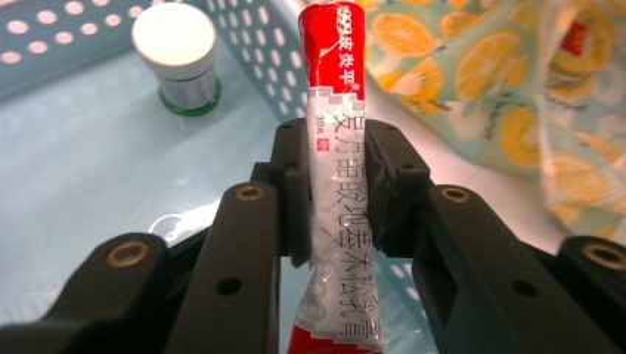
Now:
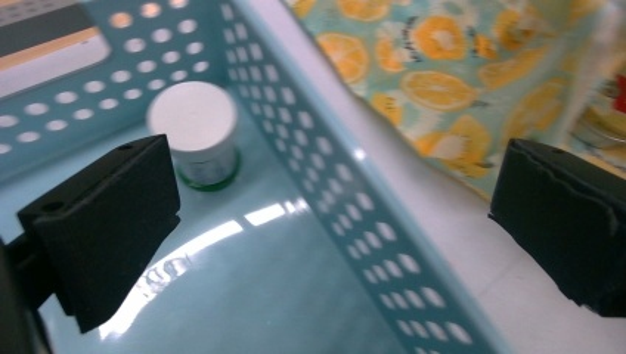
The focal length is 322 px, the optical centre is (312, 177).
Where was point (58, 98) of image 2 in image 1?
[39, 12]
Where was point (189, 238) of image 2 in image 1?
[172, 155]
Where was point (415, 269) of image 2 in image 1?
hidden
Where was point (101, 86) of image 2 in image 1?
[82, 5]
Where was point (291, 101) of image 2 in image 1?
[265, 19]
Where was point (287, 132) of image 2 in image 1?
[263, 55]
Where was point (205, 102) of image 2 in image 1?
[187, 21]
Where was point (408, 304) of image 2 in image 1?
hidden
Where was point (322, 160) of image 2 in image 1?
[294, 76]
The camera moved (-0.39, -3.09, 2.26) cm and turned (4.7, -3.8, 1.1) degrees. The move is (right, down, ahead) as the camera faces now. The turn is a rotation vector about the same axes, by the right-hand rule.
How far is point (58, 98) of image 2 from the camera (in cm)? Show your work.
Match in image 1: (39, 12)
Lens distortion: small
Without the rotation = (39, 12) rotated by (-4.7, 3.8, -1.1) degrees = (80, 56)
Parallax in y = 56 − 98 = -42 px
Pixels from centre = 56 − 177 = -121 px
Depth = (focal length × move down − pixels from centre × move ahead) / parallax = (322 × (-3.09) − (-121) × 2.26) / (-42) = (-994.98 − (-273.46)) / (-42) = -721.52 / (-42) = 17.2 cm
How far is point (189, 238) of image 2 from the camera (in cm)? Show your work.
Match in image 1: (172, 155)
Lens distortion: small
Without the rotation = (172, 155) rotated by (-4.7, 3.8, -1.1) degrees = (197, 184)
Parallax in y = 184 − 238 = -54 px
Pixels from centre = 184 − 177 = 7 px
Depth = (focal length × move down − pixels from centre × move ahead) / parallax = (322 × (-3.09) − 7 × 2.26) / (-54) = (-994.98 − 15.82) / (-54) = -1010.8 / (-54) = 18.7 cm
